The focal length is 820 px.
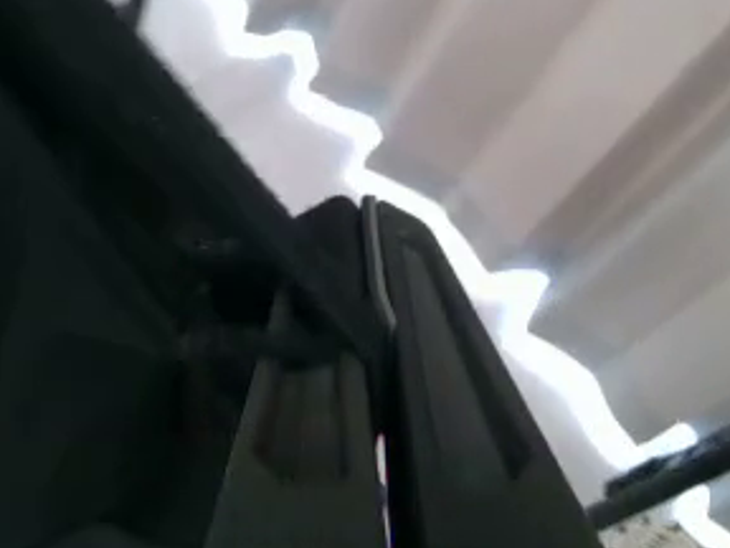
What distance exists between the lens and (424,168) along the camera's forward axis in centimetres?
130.3

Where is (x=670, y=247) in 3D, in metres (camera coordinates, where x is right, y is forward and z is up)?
(0.385, 1.086, 0.036)

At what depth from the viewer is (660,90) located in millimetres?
1009

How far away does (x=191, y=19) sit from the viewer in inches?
56.65

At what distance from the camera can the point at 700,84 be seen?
3.214 ft

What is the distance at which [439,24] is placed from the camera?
1.188 m

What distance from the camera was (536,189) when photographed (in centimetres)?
118.8

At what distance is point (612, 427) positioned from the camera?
49.71 inches

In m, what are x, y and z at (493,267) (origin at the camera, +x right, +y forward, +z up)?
(0.196, 1.308, 0.012)

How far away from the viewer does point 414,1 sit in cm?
120.3

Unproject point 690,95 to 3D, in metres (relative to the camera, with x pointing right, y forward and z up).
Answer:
(0.379, 0.995, 0.211)

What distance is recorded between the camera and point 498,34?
3.659 ft

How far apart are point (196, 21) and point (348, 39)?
308mm

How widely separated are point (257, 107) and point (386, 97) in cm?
24.7

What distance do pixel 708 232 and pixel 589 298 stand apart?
0.205 metres

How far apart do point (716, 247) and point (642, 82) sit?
221mm
